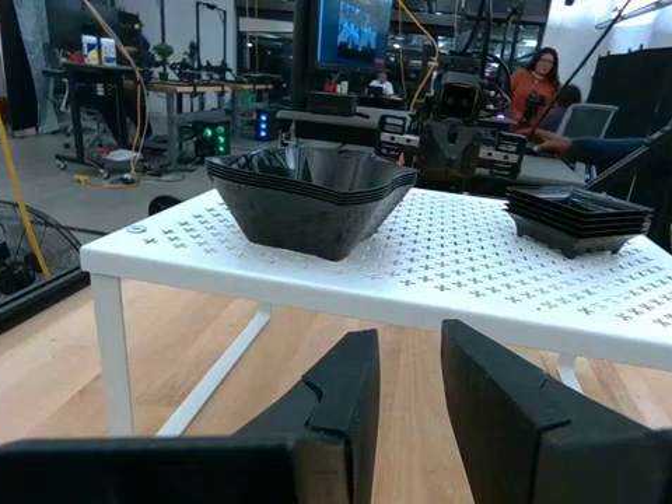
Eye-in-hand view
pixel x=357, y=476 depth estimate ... 67 mm.
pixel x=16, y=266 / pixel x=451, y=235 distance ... 1648 mm.
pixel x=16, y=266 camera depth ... 1526 mm.
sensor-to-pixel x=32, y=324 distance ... 437 mm.
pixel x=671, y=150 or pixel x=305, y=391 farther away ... Pixel x=671, y=150.
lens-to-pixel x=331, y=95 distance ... 1242 mm.
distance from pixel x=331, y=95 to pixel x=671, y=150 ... 825 mm.
